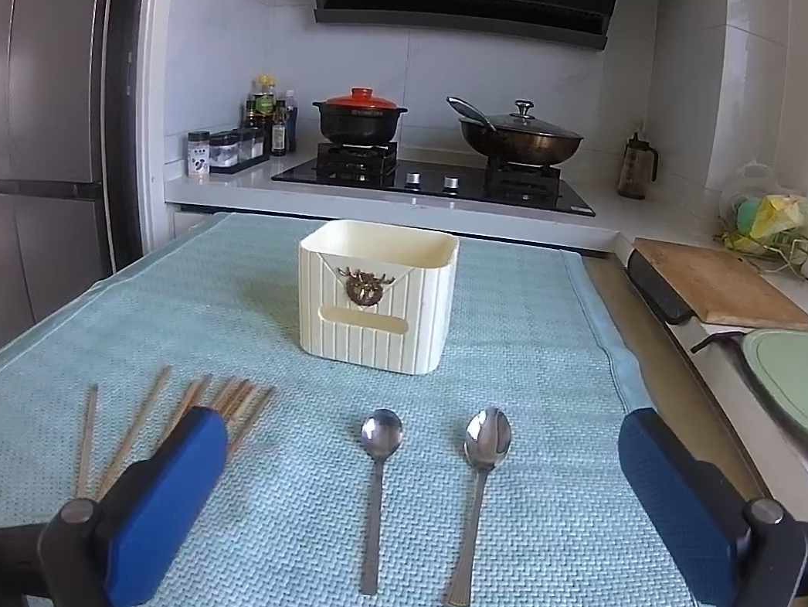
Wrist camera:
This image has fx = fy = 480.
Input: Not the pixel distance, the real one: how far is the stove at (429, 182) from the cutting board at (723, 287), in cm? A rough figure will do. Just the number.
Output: 72
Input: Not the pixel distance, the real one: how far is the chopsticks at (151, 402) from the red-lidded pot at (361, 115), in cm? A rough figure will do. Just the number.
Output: 91
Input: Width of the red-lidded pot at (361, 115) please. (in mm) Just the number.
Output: 209
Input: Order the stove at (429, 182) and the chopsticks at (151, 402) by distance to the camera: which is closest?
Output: chopsticks
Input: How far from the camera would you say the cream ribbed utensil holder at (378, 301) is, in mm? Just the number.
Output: 478
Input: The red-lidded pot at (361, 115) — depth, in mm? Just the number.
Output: 1140
